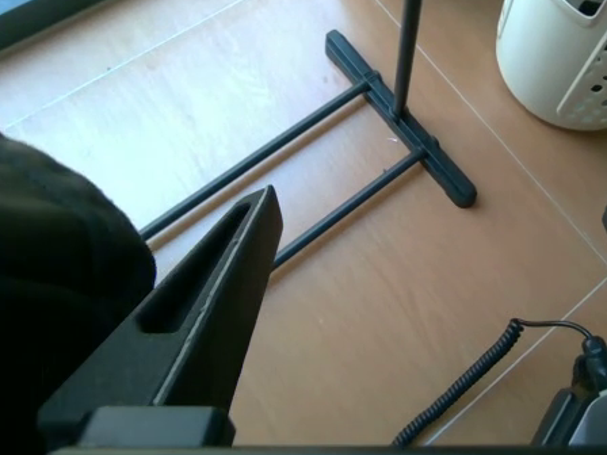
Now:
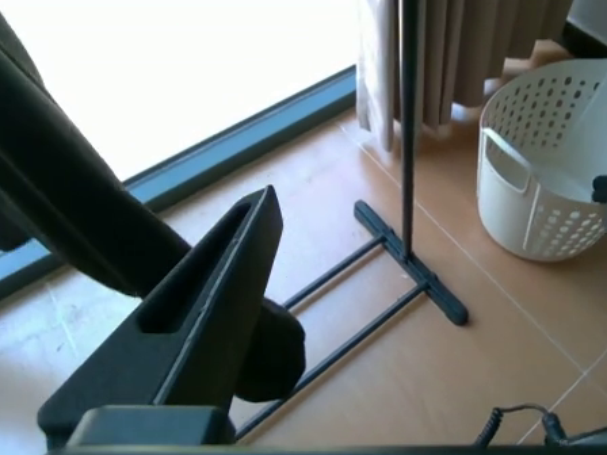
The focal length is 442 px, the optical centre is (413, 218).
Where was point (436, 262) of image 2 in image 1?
[437, 122]
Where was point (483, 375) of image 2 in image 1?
[490, 271]
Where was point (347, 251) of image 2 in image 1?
[317, 102]
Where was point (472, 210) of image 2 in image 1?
[486, 54]
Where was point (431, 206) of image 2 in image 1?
[430, 45]
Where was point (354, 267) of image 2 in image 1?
[326, 125]
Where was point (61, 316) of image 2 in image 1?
out of view
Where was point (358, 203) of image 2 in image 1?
[331, 35]
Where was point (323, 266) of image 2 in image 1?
[284, 121]
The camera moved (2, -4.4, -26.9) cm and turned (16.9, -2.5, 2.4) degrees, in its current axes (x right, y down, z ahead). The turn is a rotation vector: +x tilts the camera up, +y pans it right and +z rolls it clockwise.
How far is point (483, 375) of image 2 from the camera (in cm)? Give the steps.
Match in image 1: (490, 271)
Lens distortion: small
Without the rotation = (490, 271) rotated by (-16.9, 2.5, -2.4) degrees = (523, 409)
Disparity in x = 523 - 483 = 40 px
Pixels from centre = 523 - 413 = 110 px
Depth = (focal length · move right - pixels from centre · move ahead) / disparity = (442 · 2 - 110 · (-26.9)) / 40 = (884 - (-2959)) / 40 = 3843 / 40 = 96.1 cm
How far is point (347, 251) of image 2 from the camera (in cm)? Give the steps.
Match in image 1: (317, 102)
Lens distortion: small
Without the rotation = (317, 102) rotated by (-16.9, 2.5, -2.4) degrees = (338, 239)
Disparity in y = 239 - 251 = -12 px
Pixels from centre = 239 - 218 = 21 px
Depth = (focal length · move down - pixels from centre · move ahead) / disparity = (442 · (-4.4) - 21 · (-26.9)) / (-12) = (-1944.8 - (-564.9)) / (-12) = -1379.9 / (-12) = 115.0 cm
